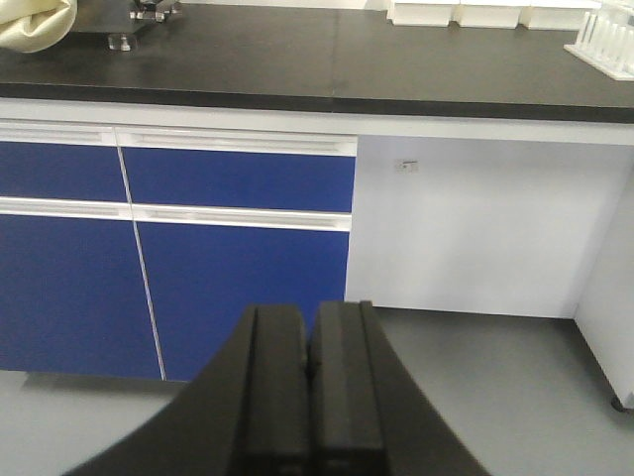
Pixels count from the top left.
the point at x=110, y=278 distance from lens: 0.951 metres.
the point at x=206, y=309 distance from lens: 0.977 metres.
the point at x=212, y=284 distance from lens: 0.942 metres.
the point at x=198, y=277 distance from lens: 0.936 metres.
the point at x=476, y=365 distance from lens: 1.202 metres.
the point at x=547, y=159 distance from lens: 1.113 metres.
